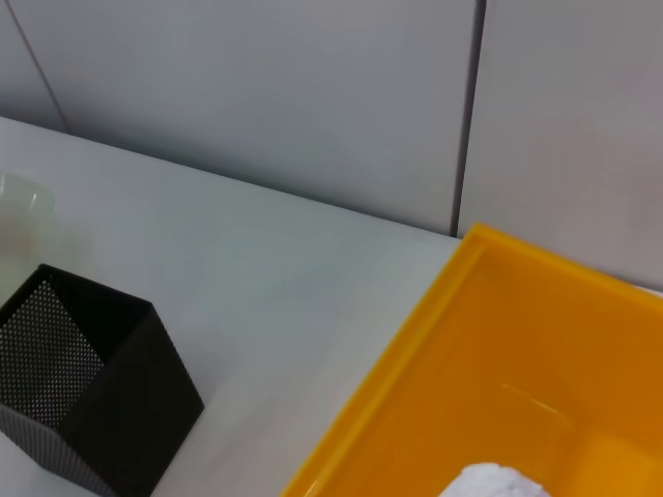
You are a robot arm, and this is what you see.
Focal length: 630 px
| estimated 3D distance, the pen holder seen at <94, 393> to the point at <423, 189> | 279 millimeters |
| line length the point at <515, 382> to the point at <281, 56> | 266 millimeters |
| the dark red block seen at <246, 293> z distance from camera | Not in this picture |
